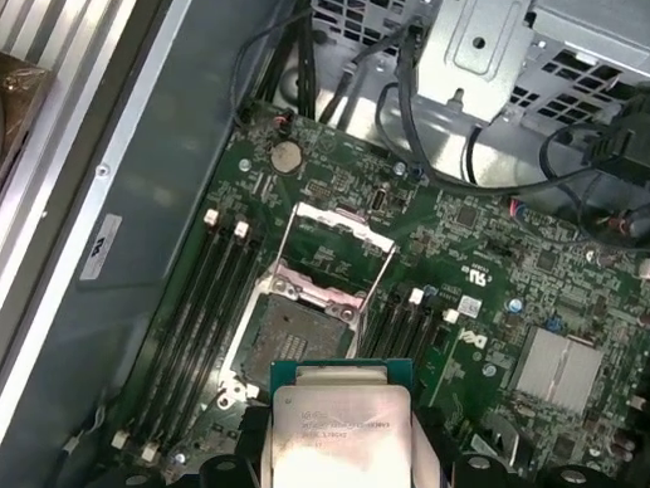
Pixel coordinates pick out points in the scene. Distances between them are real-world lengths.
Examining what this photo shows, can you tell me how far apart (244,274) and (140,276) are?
67 millimetres

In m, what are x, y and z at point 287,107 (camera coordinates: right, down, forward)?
(-0.026, -0.095, 0.344)

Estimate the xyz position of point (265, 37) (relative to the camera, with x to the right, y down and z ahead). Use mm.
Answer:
(-38, -134, 319)

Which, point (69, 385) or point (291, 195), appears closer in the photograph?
point (69, 385)

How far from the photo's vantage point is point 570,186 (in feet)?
1.061

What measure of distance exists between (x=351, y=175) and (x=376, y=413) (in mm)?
196

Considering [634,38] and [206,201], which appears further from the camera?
[206,201]

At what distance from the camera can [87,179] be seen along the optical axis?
0.572ft

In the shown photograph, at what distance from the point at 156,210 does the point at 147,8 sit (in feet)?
0.355

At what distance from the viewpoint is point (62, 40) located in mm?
354

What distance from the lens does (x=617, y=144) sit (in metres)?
0.251

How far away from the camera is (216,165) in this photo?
32.4cm

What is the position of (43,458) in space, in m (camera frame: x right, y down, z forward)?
(-0.142, 0.108, 0.247)

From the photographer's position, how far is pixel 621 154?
9.92 inches

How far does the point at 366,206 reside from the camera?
12.74 inches

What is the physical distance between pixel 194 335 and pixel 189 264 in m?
0.045

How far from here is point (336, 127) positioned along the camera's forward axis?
34.2cm

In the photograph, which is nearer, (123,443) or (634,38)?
(634,38)

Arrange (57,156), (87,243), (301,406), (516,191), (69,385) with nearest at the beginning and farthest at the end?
(301,406) < (87,243) < (69,385) < (516,191) < (57,156)

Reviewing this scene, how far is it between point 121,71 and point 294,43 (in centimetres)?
19.3

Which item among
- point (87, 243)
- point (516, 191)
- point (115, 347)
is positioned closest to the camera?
point (87, 243)

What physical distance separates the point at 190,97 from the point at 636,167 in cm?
22.9

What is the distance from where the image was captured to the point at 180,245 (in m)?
0.316
